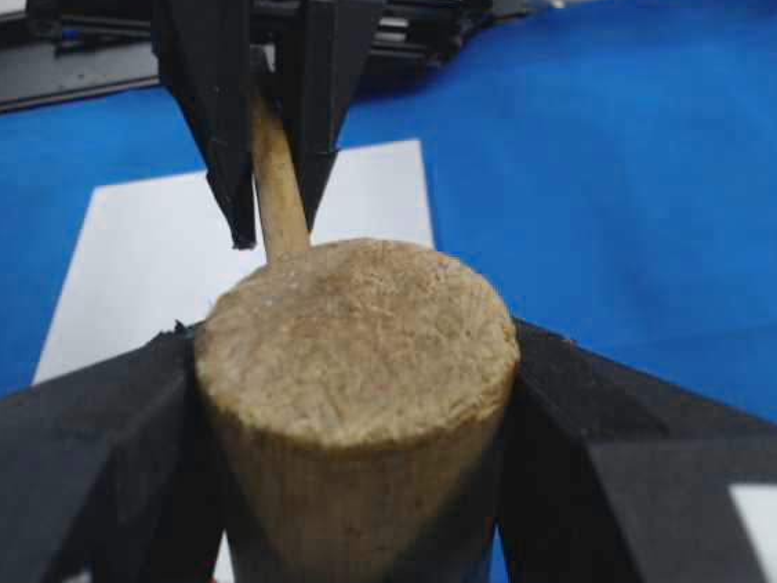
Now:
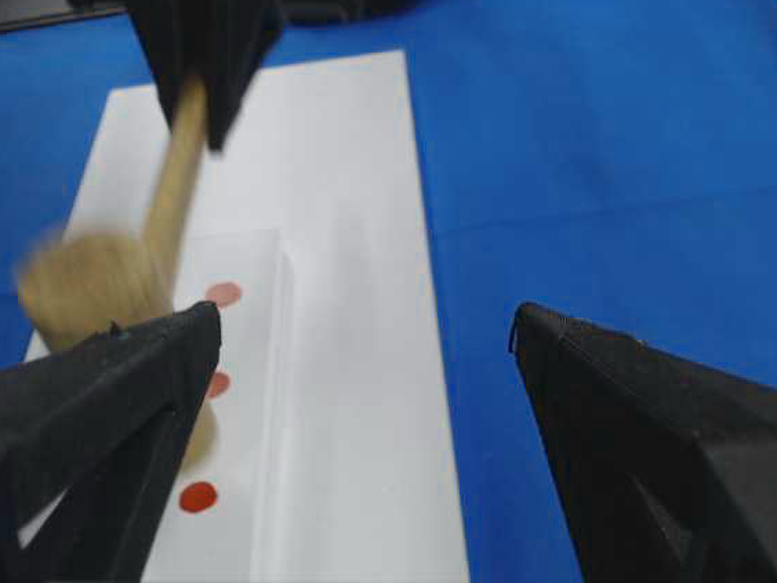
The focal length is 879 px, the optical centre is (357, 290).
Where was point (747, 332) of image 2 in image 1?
out of view
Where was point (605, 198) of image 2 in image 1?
[660, 327]
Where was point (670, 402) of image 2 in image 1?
on the gripper
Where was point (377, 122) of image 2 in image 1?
[392, 229]
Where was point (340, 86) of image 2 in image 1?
[349, 183]
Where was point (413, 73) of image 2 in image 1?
[430, 171]
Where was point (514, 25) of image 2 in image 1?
[542, 106]
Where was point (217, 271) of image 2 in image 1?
hidden
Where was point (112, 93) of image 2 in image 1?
[97, 192]
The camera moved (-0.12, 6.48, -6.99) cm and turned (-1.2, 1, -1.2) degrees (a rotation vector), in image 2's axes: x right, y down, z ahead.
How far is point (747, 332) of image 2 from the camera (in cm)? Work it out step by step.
Same point in image 1: out of view, so can't triangulate
Depth by eye ≈ 42.0 cm
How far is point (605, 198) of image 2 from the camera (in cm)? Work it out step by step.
Same point in image 1: (660, 327)
Lens distortion: small
Corrected for the turn = (660, 327) rotated by (1.2, -1, 1.2) degrees = (642, 315)
Disparity in y = 315 - 198 = 117 px
Pixels from centre = 315 - 290 = 25 px
Depth = (focal length * move down - pixels from centre * move ahead) / disparity = (879 * 6.48 - 25 * (-6.99)) / 117 = (5695.92 - (-174.75)) / 117 = 5870.67 / 117 = 50.2 cm
